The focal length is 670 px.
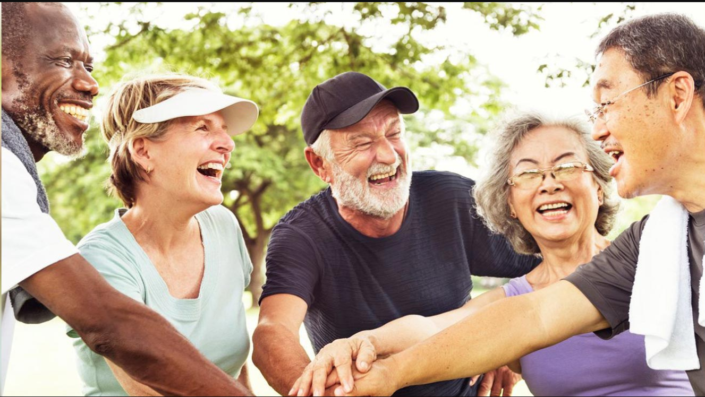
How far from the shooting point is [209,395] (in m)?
2.15

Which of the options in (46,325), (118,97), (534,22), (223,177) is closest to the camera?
(118,97)

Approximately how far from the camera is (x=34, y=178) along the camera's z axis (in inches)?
90.7

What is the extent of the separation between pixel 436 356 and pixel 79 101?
1.67 meters

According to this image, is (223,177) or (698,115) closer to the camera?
(698,115)

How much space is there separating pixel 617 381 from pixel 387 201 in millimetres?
1351

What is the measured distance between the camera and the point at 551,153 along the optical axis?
3.22 metres

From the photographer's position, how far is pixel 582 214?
3.19 metres

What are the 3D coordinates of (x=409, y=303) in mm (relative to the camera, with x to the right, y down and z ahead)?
(292, 534, 3420)

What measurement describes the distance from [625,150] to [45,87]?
84.5 inches

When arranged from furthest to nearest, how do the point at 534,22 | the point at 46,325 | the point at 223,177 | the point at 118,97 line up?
the point at 46,325
the point at 223,177
the point at 534,22
the point at 118,97

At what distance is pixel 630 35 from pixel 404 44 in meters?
5.18

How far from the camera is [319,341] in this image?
11.7ft

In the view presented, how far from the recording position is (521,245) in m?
3.46

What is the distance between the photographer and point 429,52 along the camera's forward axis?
7.66m

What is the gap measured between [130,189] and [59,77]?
2.17 ft

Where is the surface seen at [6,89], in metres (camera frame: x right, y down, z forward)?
(-1.24, -0.39, 2.40)

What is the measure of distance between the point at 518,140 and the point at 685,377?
1322 millimetres

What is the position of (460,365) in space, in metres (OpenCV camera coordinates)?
(0.41, 0.63, 2.55)

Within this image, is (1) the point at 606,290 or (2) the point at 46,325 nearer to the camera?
(1) the point at 606,290

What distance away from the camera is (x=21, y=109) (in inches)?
95.5

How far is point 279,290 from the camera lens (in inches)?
121

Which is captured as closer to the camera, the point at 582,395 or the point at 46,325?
the point at 582,395
